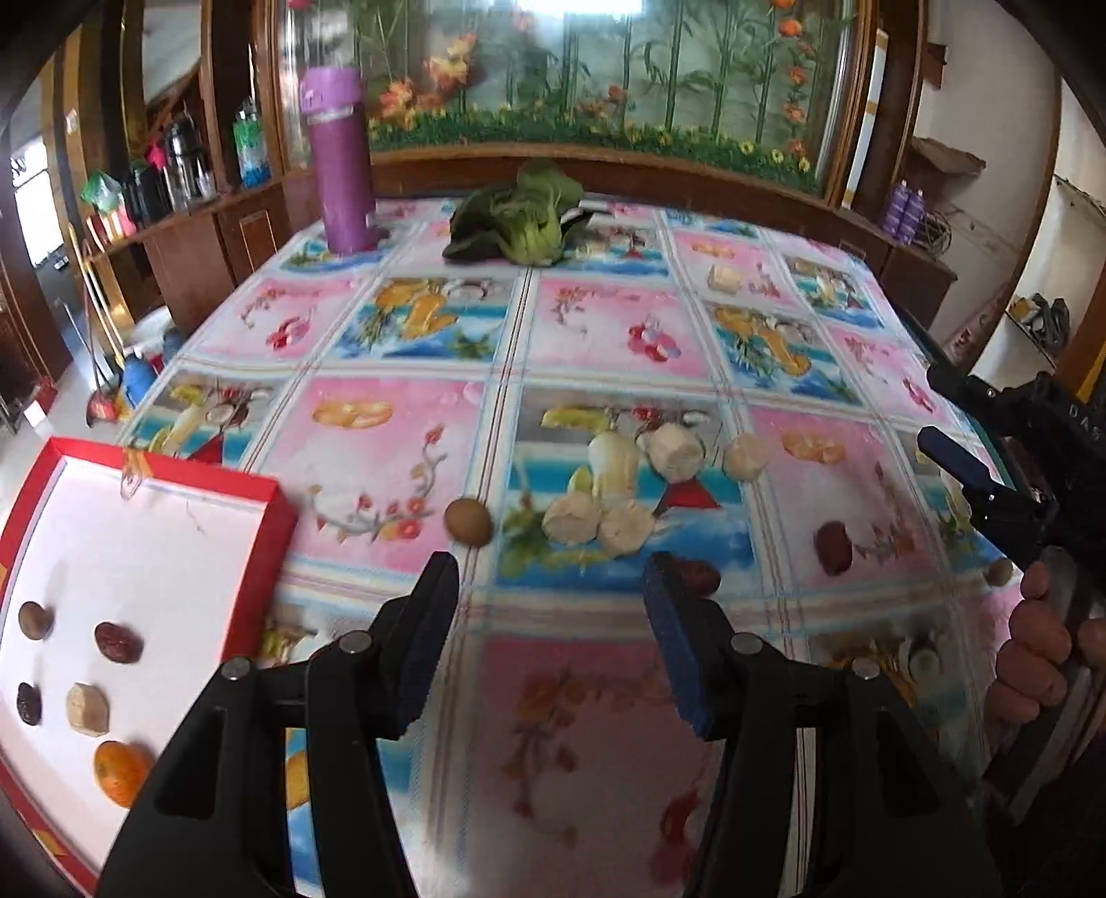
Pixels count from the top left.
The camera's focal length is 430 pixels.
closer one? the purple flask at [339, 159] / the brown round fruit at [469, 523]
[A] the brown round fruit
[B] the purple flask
A
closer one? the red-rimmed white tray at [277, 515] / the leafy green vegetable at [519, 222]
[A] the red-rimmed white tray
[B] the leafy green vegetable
A
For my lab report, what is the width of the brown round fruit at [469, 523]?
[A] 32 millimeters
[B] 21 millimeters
B
